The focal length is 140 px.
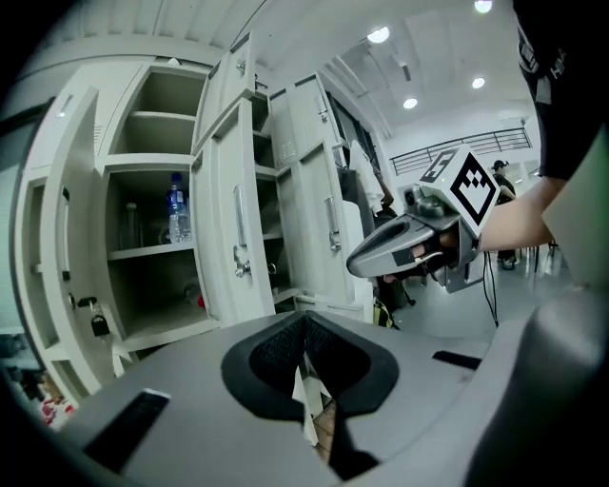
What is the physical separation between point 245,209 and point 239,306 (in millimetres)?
165

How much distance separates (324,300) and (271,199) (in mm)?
427

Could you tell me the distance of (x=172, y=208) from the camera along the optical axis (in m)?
0.342

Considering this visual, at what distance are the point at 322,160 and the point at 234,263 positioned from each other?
331 millimetres

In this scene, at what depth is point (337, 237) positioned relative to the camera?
34.5cm

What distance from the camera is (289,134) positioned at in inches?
18.51

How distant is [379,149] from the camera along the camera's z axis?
14.047 ft

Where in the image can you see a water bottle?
[176,207]

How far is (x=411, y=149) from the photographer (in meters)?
4.303

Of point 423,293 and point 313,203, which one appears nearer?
point 313,203

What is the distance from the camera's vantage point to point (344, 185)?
1188mm

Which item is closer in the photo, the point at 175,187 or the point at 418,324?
the point at 175,187

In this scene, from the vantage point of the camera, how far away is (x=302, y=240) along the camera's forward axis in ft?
1.460

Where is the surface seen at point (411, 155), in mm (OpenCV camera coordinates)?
(4243, -3385, 4390)

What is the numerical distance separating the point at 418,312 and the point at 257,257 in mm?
1637

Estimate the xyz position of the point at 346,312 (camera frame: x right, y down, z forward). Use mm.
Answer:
(133, 219, 408)

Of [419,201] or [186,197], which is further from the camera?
[186,197]

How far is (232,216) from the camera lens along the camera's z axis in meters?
0.207
